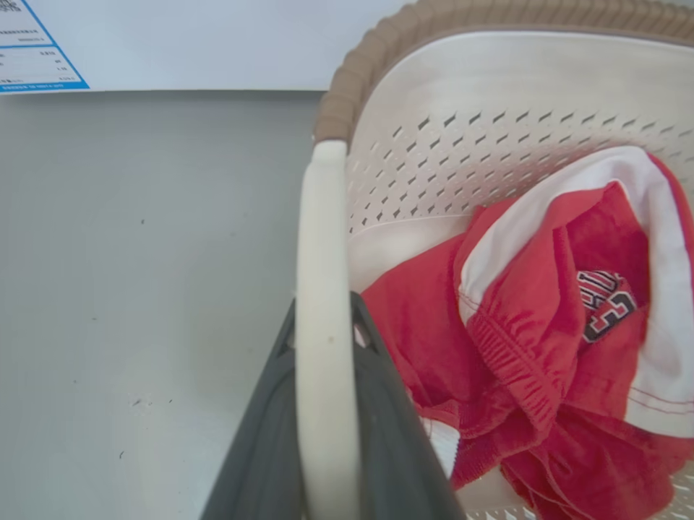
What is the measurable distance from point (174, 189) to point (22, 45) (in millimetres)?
103

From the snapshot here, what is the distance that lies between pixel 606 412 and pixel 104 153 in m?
0.324

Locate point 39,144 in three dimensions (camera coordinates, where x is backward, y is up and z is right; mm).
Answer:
(-223, 76, -202)

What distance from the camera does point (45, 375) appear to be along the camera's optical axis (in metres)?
0.199

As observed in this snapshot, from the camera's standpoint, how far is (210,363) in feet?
0.715

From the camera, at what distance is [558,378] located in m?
0.157

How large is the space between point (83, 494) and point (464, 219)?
11.56 inches

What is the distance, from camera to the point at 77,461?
194 millimetres

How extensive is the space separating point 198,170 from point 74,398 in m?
0.163

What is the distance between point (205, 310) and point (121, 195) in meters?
0.095

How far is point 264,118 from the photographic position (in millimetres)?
256

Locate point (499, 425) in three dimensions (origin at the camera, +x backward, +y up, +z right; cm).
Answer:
(-17.5, -8.3, 7.6)

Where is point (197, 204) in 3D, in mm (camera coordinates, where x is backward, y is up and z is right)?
(-237, 38, -100)

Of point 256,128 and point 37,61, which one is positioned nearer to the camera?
point 37,61

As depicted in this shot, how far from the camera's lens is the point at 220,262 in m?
0.232

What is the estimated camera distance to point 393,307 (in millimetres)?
199

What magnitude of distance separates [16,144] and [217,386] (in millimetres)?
207

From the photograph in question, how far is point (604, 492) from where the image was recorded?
6.41 inches

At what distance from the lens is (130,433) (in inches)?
7.95
